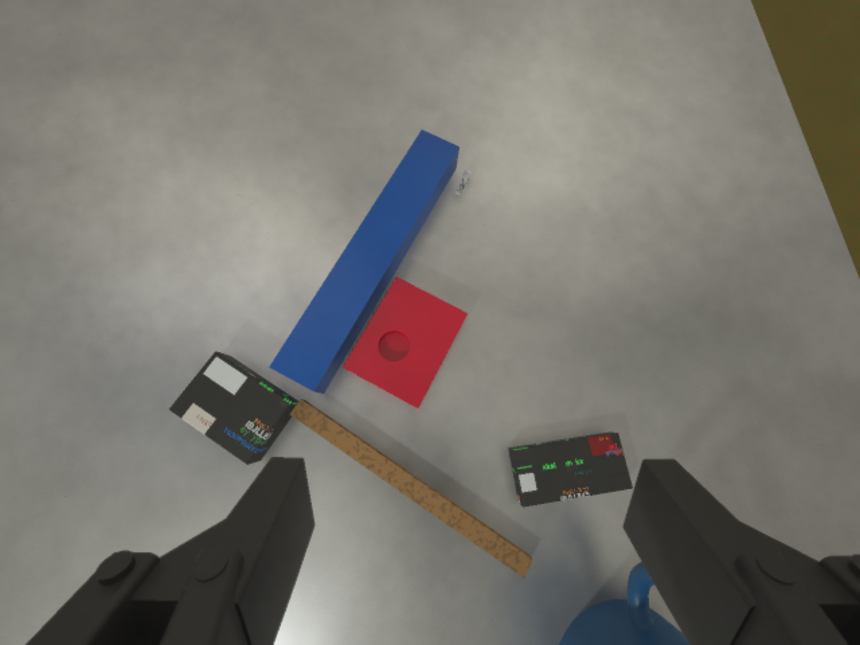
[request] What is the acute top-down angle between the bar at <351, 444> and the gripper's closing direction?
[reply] 32 degrees.
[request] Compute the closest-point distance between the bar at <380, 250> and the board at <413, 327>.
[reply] 5 millimeters.
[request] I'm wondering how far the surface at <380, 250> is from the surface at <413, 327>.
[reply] 55 millimeters.
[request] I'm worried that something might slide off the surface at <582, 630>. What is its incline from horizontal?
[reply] 90 degrees.
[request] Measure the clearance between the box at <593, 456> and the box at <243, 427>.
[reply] 135 millimeters.
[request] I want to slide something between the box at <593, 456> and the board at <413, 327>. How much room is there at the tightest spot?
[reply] 62 millimeters.
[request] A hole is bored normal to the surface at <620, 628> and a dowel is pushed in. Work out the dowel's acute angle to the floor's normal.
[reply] 90 degrees.
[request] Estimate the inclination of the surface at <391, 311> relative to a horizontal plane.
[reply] 0 degrees.
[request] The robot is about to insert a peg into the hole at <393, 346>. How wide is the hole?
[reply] 20 millimeters.
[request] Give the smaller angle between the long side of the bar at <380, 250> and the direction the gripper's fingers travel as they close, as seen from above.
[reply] 63 degrees.
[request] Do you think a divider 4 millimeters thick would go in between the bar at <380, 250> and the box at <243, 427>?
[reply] Yes.
